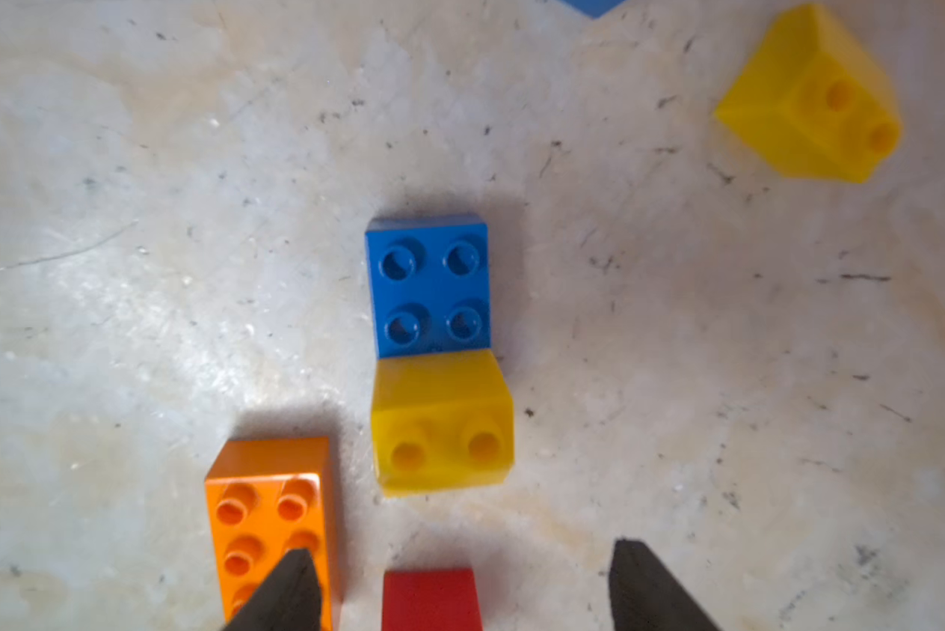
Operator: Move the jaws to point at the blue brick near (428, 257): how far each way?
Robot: 0.4 inches left and 1.5 inches up
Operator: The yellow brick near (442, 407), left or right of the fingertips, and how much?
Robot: 0.2 inches left
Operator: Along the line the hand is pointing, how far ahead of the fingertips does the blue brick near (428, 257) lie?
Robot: 2.3 inches
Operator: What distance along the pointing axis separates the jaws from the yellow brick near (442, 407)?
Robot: 1.1 inches
